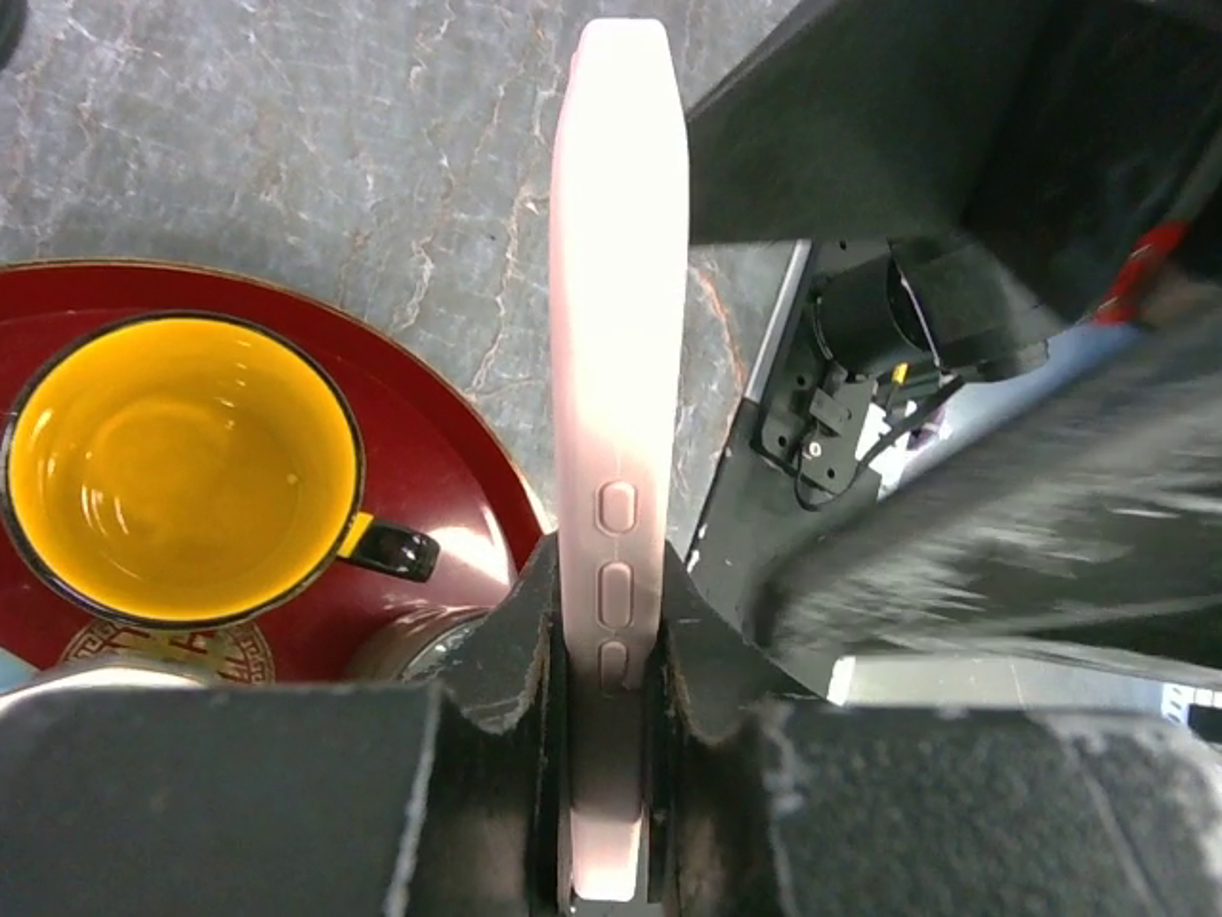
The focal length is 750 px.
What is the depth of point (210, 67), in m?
0.304
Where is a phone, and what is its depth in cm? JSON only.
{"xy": [615, 383], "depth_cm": 6.8}
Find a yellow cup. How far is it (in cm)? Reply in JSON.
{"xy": [182, 469], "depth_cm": 27.1}
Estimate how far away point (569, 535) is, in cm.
8.0
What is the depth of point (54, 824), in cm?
3.1
